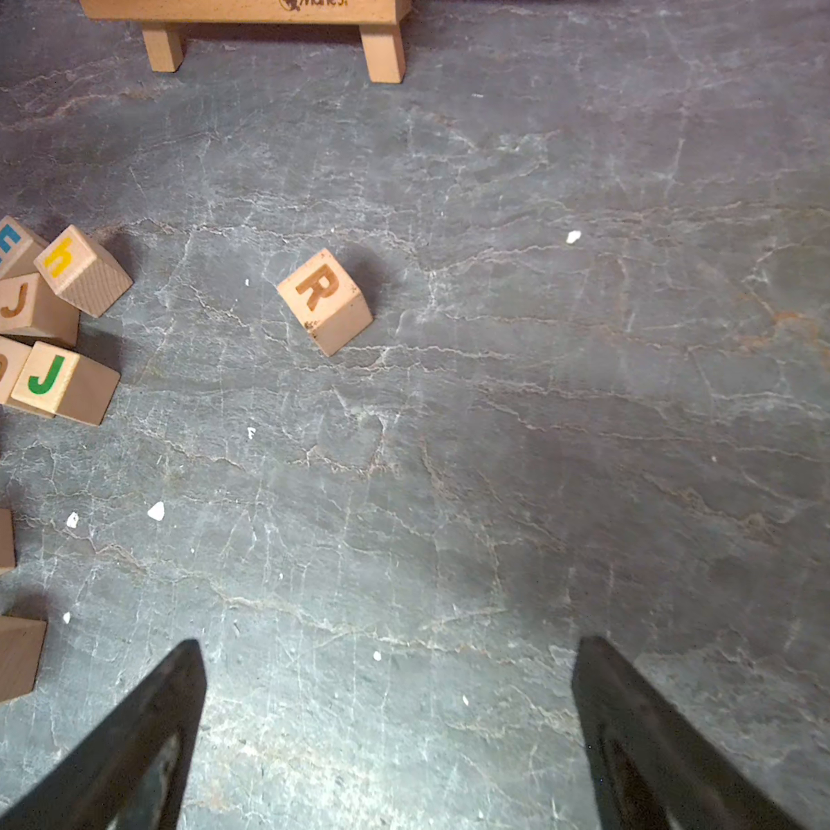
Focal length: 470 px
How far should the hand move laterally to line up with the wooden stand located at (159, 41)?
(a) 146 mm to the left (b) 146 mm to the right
(a) 146 mm to the left

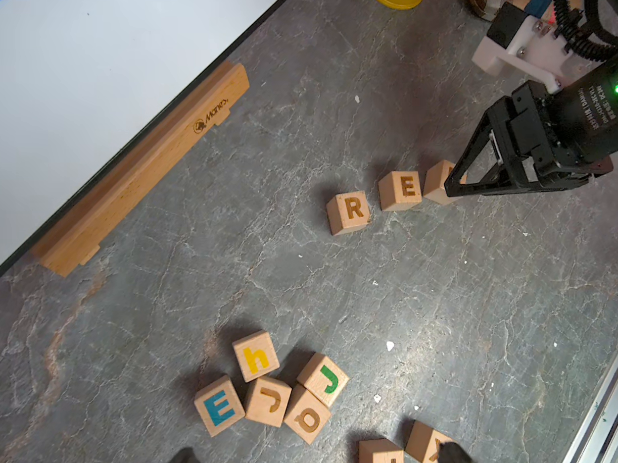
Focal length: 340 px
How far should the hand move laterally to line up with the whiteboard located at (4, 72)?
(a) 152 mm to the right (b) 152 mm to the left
(b) 152 mm to the left

